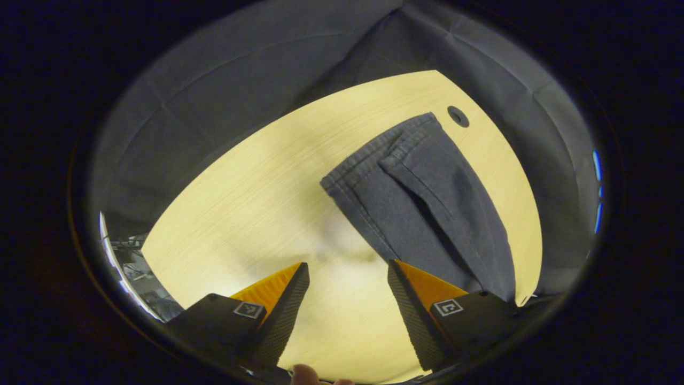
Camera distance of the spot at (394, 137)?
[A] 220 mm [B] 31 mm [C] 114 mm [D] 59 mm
[A]

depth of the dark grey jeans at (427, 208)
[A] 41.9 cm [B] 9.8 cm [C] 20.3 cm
[C]

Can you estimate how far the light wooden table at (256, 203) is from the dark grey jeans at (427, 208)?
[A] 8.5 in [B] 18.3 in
[A]

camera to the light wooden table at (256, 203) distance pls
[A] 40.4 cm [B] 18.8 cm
[B]

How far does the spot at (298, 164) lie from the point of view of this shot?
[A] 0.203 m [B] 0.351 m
[A]

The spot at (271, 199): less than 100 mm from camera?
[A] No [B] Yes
[A]

